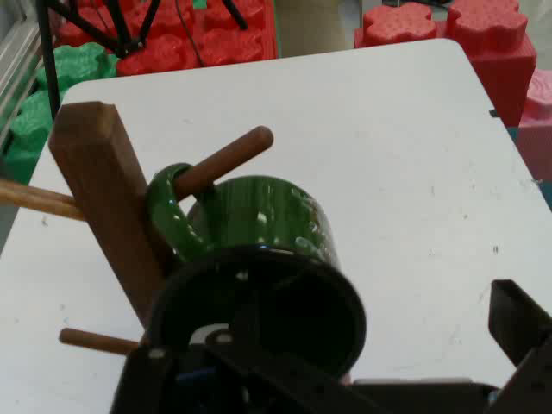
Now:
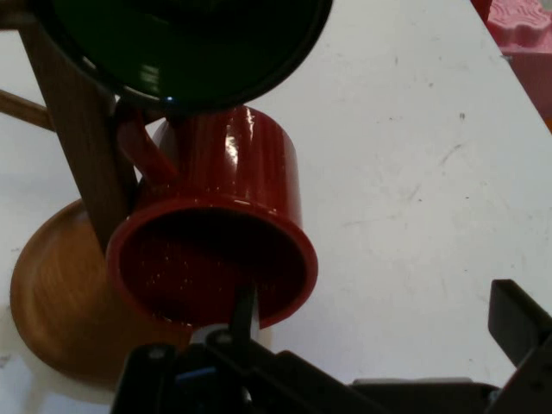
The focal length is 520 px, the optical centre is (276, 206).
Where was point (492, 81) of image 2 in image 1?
[523, 208]
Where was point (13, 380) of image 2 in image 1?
out of view
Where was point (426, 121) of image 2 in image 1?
[462, 256]
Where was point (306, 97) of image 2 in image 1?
[353, 236]
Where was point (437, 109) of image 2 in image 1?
[472, 242]
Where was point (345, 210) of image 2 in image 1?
[393, 354]
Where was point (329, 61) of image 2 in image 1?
[371, 195]
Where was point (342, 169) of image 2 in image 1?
[388, 311]
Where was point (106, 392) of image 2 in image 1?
out of view
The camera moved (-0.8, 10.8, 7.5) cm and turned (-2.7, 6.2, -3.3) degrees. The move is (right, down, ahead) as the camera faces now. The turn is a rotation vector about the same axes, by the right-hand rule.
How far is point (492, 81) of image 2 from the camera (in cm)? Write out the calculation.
In image 1: (523, 208)
Lens distortion: small
Corrected for the turn = (523, 208) rotated by (2.7, -6.2, 3.3) degrees = (457, 196)
Parallax in y = 196 − 81 = 115 px
Pixels from centre = 196 − 206 = -10 px
Depth = (focal length × move down − pixels from centre × move ahead) / parallax = (520 × 10.8 − (-10) × 7.5) / 115 = (5616 − (-75)) / 115 = 5691 / 115 = 49.5 cm
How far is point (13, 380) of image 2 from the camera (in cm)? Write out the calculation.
In image 1: out of view, so can't triangulate
Depth ≈ 30.4 cm
